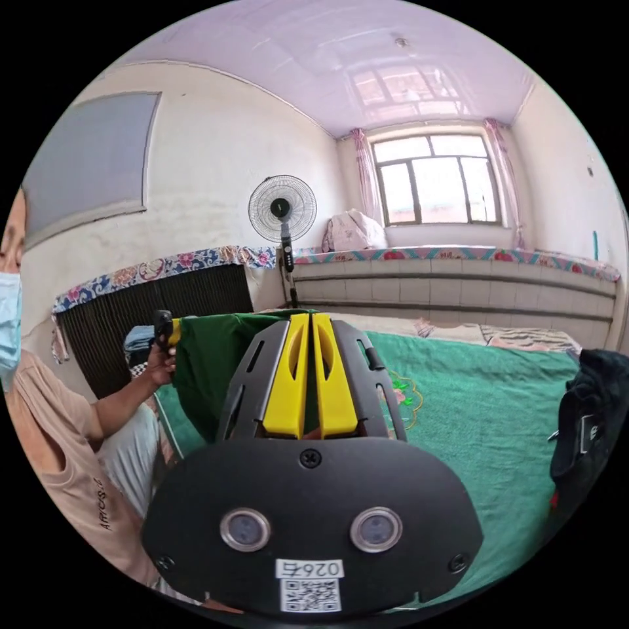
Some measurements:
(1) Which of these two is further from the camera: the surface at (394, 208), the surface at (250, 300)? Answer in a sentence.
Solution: Between the surface at (394, 208) and the surface at (250, 300), the greater distance from the camera belongs to the surface at (394, 208).
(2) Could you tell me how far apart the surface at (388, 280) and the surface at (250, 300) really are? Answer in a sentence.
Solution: The straight-line distance between the surface at (388, 280) and the surface at (250, 300) is 1.39 m.
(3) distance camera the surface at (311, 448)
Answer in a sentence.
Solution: From where the picture was taken, the surface at (311, 448) is about 0.05 m away.
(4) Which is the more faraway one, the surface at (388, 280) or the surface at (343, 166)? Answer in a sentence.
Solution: Of the surface at (388, 280) and the surface at (343, 166), the one with the larger depth is the surface at (343, 166).
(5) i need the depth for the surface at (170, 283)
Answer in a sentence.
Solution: The distance from the camera to the surface at (170, 283) is 1.17 m.
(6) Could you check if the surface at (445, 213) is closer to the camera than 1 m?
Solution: no
